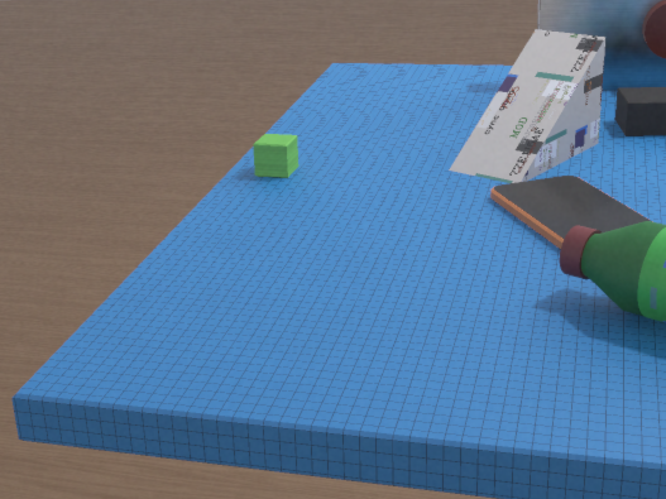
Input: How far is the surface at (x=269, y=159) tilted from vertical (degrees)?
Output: roughly 0°
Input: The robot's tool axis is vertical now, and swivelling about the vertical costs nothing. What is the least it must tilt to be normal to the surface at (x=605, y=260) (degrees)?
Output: roughly 71°
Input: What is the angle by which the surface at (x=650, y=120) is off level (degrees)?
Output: roughly 90°
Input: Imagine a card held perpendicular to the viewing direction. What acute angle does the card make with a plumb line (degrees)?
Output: roughly 23°
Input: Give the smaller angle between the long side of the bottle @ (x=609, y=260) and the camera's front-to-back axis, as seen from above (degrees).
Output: roughly 49°
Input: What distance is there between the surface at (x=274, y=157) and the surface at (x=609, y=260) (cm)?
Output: roughly 33.2 centimeters
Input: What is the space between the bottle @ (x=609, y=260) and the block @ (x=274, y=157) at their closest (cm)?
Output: roughly 28.3 centimeters
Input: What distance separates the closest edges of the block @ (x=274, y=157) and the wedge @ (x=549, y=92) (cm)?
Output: roughly 12.2 centimeters
